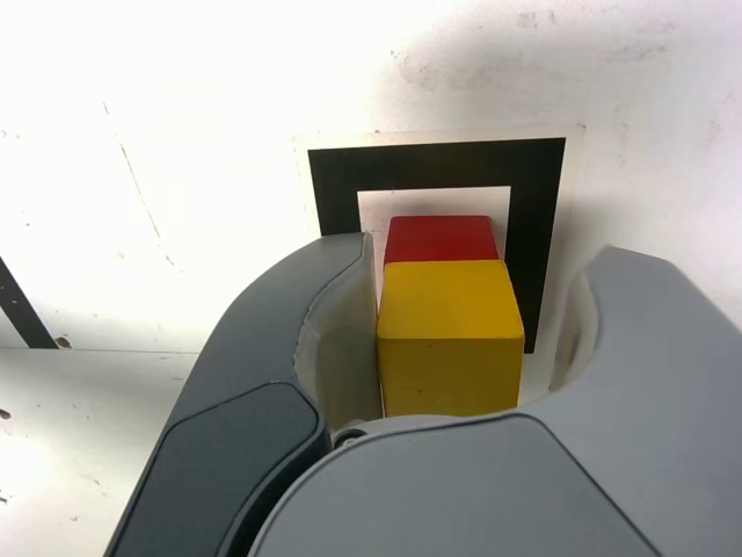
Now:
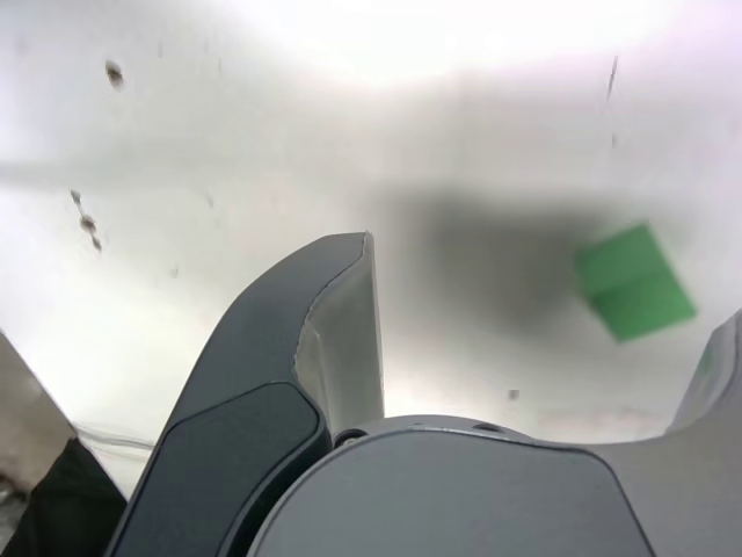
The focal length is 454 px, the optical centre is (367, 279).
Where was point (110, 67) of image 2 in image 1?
[0, 410]
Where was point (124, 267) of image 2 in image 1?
[29, 513]
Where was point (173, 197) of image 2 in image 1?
[65, 478]
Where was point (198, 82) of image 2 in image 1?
[73, 422]
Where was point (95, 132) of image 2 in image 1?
out of view
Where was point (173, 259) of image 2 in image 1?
[72, 511]
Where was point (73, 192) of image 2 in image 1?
out of view
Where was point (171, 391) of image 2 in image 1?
out of view
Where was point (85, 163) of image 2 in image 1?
out of view
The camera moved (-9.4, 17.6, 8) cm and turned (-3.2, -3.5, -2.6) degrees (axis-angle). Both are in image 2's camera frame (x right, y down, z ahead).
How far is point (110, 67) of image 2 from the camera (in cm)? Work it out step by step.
In image 1: (0, 410)
Lens distortion: small
With the camera's turn undone = (0, 410) rotated by (3.2, 3.5, 2.6) degrees = (43, 363)
Parallax in y = 363 - 67 = 296 px
Pixels from centre = 363 - 279 = 84 px
Depth = (focal length × move down - pixels from centre × move ahead) / parallax = (454 × 17.6 - 84 × 8) / 296 = (7990.4 - 672) / 296 = 7318.4 / 296 = 24.7 cm
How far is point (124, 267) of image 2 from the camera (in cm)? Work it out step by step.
In image 1: (29, 513)
Lens distortion: small
With the camera's turn undone = (29, 513) rotated by (3.2, 3.5, 2.6) degrees = (69, 459)
Parallax in y = 459 - 267 = 192 px
Pixels from centre = 459 - 279 = 180 px
Depth = (focal length × move down - pixels from centre × move ahead) / parallax = (454 × 17.6 - 180 × 8) / 192 = (7990.4 - 1440) / 192 = 6550.4 / 192 = 34.1 cm
